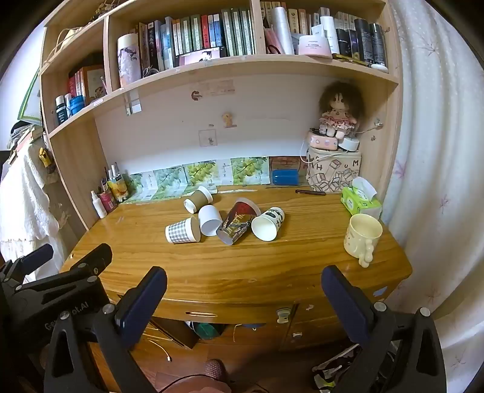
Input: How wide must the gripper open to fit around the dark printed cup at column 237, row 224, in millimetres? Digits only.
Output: 66
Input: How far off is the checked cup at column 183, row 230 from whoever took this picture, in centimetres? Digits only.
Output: 47.7
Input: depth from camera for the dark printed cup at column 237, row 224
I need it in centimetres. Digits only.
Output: 47.7
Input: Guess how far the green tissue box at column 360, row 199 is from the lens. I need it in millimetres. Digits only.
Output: 495
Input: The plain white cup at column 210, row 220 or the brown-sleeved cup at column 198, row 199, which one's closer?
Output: plain white cup
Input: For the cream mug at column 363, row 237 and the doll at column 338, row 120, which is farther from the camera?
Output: doll
